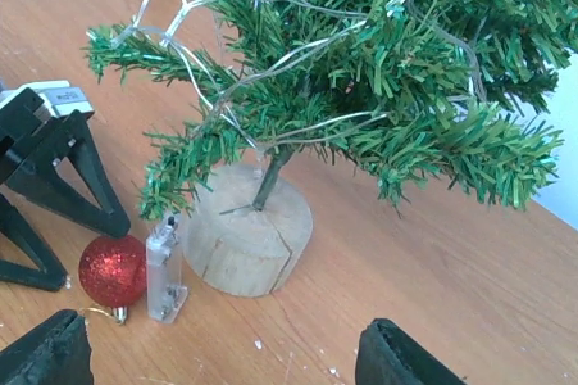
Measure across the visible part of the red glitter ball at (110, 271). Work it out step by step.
Real span ~ 4.2 cm
Endpoints: (79, 273), (145, 270)
Span in the image = sqrt((145 - 79)**2 + (273 - 270)**2) = 66 px
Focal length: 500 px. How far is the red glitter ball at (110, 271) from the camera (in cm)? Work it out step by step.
Depth = focal length * real span / span in the image = 500 * 4.2 / 66 = 31.8 cm
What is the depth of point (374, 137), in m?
0.214
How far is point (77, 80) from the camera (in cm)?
52.3
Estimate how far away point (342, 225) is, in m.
0.467
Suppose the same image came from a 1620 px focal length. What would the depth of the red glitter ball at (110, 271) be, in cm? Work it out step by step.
Depth = focal length * real span / span in the image = 1620 * 4.2 / 66 = 103.1 cm
